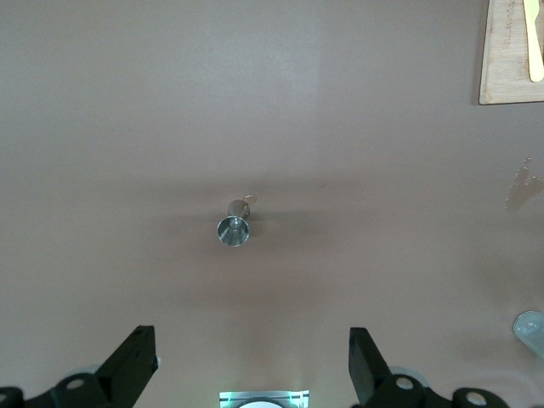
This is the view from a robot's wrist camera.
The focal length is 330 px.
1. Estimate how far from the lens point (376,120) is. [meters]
I'd estimate 0.569 m.
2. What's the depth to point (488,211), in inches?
Approximately 24.6 in.
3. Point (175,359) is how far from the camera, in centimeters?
It's about 68.9 cm away.
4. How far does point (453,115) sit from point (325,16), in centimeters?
The distance is about 27.6 cm.
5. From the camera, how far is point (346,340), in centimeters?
Close to 69.6 cm.
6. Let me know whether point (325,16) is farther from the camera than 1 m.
no
